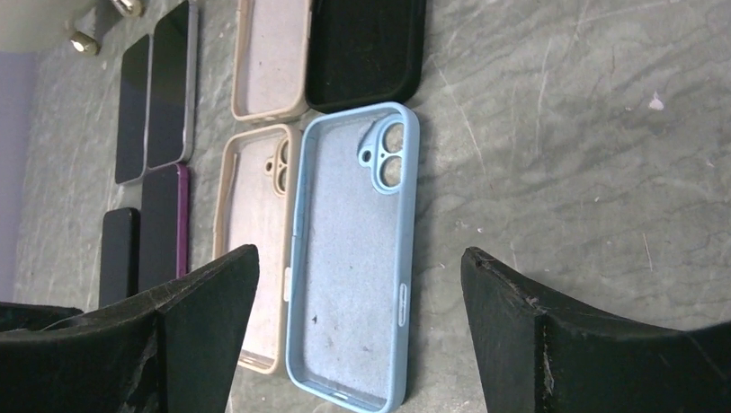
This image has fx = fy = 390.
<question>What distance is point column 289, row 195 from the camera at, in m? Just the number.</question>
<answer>0.233</answer>
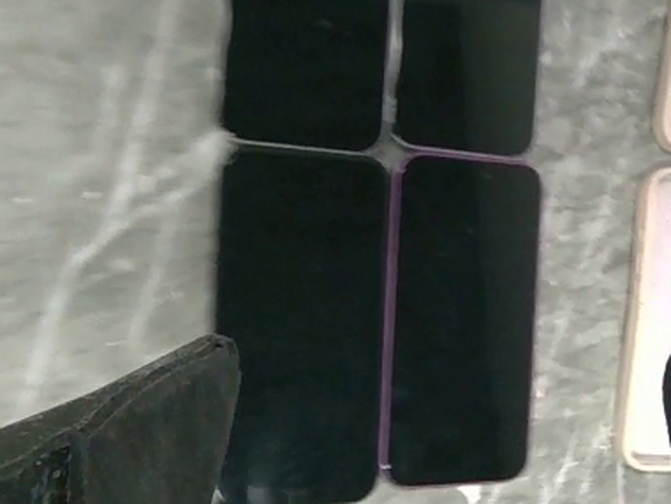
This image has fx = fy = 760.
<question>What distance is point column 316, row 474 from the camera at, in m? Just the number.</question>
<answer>0.326</answer>
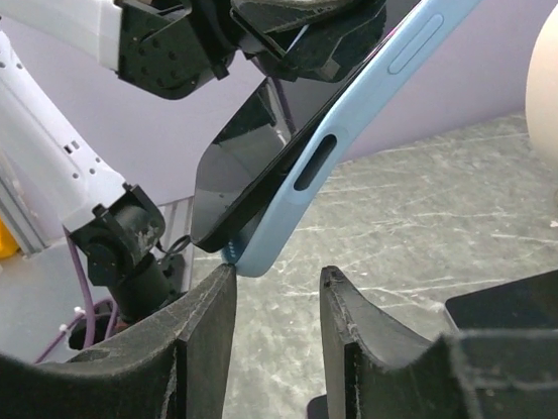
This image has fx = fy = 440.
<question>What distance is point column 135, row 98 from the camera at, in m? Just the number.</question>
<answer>0.708</answer>
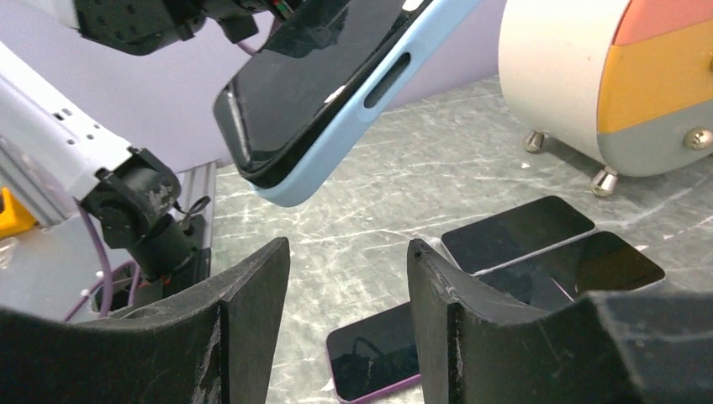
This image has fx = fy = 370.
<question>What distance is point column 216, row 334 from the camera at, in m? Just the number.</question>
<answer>0.075</answer>
